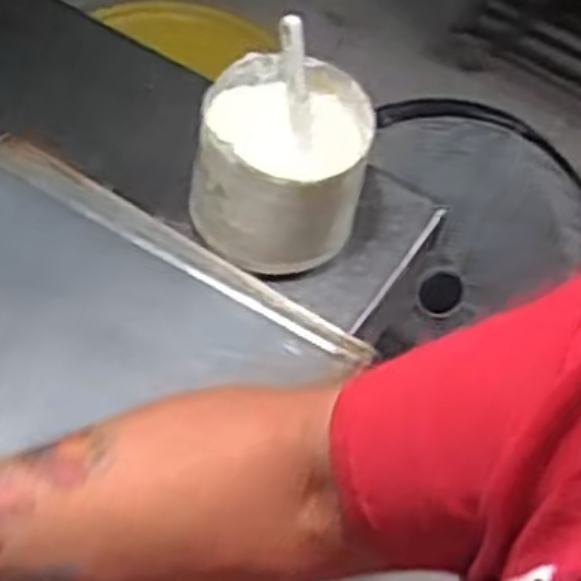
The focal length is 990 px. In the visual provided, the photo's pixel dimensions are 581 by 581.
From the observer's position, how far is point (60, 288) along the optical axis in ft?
2.89

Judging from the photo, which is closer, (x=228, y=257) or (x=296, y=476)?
(x=296, y=476)

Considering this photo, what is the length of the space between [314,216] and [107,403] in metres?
0.25

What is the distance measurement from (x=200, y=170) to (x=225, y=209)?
0.144 ft

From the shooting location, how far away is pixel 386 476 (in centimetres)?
40.5

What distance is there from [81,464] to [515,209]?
3.959 ft

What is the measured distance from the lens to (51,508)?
0.41 m

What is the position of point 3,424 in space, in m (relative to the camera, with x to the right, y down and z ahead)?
(-0.235, 0.110, 0.803)

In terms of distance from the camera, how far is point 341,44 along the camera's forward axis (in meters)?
2.38

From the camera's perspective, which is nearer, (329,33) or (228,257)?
(228,257)

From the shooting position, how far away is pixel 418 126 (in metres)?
1.47

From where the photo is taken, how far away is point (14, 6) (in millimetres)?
1121

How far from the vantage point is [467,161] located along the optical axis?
4.798 ft

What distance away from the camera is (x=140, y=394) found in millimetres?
854

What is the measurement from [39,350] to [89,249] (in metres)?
0.11

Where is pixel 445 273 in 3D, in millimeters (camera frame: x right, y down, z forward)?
(234, -26, 1538)

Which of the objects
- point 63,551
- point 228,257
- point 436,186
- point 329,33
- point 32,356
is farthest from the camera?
point 329,33

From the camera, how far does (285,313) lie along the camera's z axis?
0.90 m

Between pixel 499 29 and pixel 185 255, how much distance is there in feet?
5.85

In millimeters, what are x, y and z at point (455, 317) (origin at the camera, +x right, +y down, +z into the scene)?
(252, 41, 1552)

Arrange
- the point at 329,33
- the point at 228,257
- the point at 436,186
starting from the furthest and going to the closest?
the point at 329,33, the point at 436,186, the point at 228,257

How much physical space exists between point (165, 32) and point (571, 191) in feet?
2.30

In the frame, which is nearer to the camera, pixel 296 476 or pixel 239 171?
pixel 296 476
